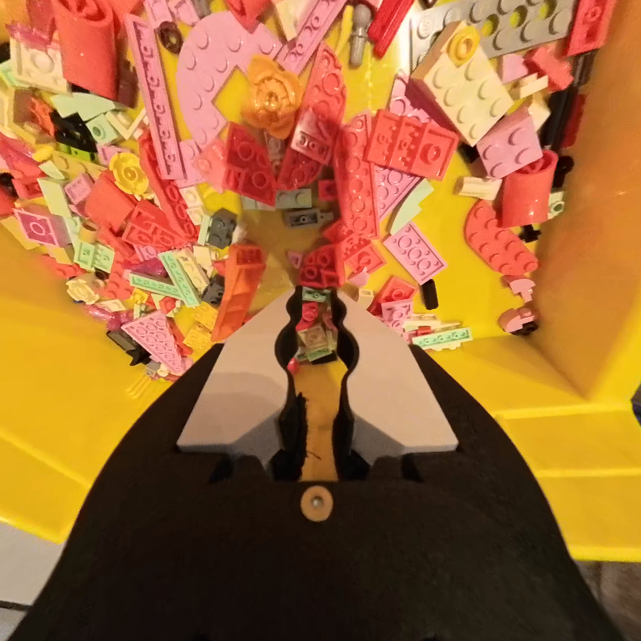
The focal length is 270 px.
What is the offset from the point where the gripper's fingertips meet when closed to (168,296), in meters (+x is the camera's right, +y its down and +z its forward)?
(-0.087, 0.001, 0.002)

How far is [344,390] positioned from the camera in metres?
0.079

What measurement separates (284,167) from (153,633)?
12.9 centimetres

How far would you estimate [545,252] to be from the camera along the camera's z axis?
0.426ft

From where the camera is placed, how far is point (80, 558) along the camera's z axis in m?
0.046

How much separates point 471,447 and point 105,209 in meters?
0.169

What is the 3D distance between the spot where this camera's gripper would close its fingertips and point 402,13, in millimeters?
109

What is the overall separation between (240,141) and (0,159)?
4.38 inches

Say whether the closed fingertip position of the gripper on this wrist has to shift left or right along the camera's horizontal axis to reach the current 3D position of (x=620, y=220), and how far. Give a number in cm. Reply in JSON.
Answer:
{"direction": "right", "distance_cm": 10.4}

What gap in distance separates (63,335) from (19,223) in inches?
2.46

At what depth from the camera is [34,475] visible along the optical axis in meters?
0.140

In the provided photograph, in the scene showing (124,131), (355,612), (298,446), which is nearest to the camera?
(355,612)

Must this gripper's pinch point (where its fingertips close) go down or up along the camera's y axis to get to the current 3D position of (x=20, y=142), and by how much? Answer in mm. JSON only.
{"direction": "up", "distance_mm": 62}

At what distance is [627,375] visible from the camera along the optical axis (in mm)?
111

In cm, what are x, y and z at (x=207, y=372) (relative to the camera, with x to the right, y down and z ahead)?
(-3.5, 1.6, 8.4)

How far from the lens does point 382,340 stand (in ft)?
0.321

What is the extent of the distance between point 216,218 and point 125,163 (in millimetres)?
42

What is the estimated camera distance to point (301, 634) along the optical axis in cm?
3.7

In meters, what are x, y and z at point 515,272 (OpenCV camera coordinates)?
(0.098, -0.024, 0.136)

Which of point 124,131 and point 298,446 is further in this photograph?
point 298,446

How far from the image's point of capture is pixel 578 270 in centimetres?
11.4

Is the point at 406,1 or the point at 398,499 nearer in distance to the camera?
the point at 398,499

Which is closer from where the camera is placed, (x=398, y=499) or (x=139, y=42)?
(x=398, y=499)

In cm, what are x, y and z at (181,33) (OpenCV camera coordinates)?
(-4.9, -10.1, 9.5)

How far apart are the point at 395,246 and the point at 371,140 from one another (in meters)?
0.049

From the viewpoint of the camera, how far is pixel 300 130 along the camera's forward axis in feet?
0.325

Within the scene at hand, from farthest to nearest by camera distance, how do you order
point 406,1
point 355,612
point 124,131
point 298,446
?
point 298,446 > point 124,131 > point 406,1 > point 355,612
